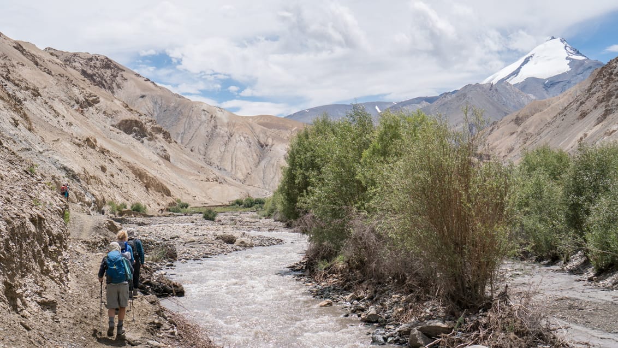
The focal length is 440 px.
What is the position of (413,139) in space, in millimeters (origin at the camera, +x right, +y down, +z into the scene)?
(3912, -1308, 16422)

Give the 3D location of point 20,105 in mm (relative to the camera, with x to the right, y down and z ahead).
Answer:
(-32485, -7683, 49406)

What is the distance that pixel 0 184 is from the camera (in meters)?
10.1

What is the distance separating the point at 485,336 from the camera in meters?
10.3

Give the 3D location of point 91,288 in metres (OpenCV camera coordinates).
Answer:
(-5.52, 2.89, 11.13)

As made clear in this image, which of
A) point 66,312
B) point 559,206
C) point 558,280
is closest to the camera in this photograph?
point 66,312

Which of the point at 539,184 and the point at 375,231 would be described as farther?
the point at 539,184

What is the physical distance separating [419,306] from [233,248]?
20.9 metres

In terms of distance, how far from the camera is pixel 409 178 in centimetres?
1206

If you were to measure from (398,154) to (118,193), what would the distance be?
47.9 metres

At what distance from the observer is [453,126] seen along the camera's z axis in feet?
40.9

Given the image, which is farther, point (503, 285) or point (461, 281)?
point (503, 285)

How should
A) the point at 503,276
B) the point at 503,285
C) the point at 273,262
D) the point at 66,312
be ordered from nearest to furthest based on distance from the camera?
the point at 66,312 → the point at 503,276 → the point at 503,285 → the point at 273,262

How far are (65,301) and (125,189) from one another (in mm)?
54567

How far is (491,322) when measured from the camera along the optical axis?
10.5 metres

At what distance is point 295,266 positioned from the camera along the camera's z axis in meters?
24.9

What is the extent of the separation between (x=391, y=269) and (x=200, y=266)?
42.6 feet

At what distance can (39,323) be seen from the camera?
8.13 m

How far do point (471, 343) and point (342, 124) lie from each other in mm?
16019

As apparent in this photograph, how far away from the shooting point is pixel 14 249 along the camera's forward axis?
8.63 metres

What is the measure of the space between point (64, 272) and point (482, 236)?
10.3m

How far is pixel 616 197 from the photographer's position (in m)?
17.1

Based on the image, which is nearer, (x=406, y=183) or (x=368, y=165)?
(x=406, y=183)
